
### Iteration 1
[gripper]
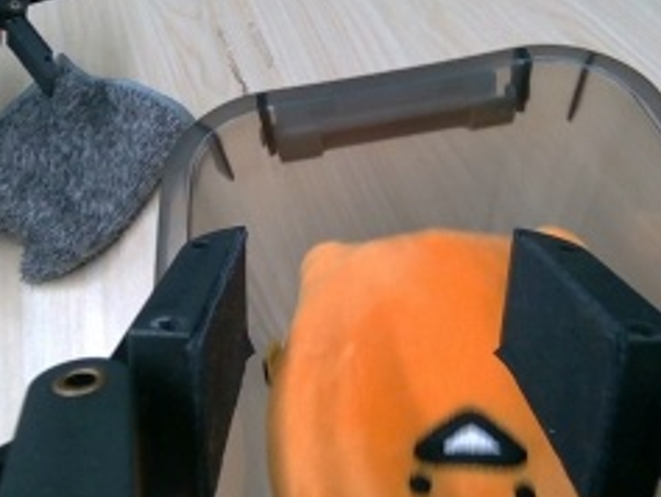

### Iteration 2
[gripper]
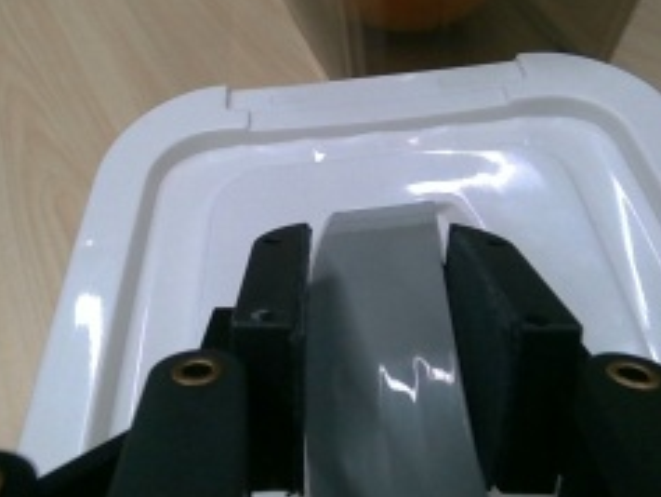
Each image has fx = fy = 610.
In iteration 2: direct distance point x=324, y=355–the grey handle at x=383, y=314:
0.4 inches.
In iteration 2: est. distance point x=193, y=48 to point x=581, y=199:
9.4 inches.
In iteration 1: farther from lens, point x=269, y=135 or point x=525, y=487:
Point x=269, y=135.
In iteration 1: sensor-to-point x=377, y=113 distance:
8.6 inches.
